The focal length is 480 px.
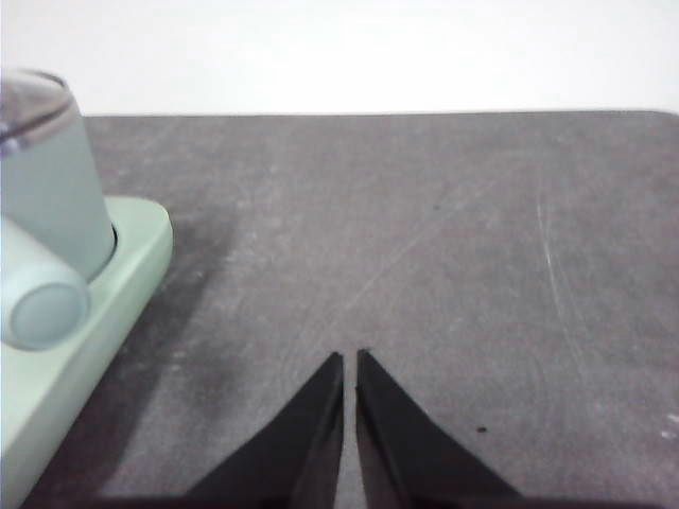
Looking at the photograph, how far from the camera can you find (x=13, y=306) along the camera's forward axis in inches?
5.99

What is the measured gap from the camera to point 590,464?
0.751 ft

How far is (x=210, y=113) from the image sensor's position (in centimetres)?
69.3

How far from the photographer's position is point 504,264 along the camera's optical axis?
367 mm

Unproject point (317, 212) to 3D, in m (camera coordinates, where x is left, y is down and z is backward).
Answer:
(0.028, -0.037, -0.441)

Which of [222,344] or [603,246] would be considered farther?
[603,246]

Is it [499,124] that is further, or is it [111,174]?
[499,124]

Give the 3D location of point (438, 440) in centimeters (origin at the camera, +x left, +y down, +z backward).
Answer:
(-1.5, 3.1, -8.0)

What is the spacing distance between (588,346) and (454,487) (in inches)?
10.34

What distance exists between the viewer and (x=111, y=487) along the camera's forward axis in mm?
223

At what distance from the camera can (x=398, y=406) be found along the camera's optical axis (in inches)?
3.60

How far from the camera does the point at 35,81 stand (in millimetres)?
262

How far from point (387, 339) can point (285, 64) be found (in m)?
0.49

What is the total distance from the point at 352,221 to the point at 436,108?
1.087 ft

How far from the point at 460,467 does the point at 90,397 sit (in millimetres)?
256

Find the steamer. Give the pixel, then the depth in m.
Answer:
(48,186), 0.231 m

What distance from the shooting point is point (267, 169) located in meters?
0.53

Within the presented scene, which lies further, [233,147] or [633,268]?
[233,147]
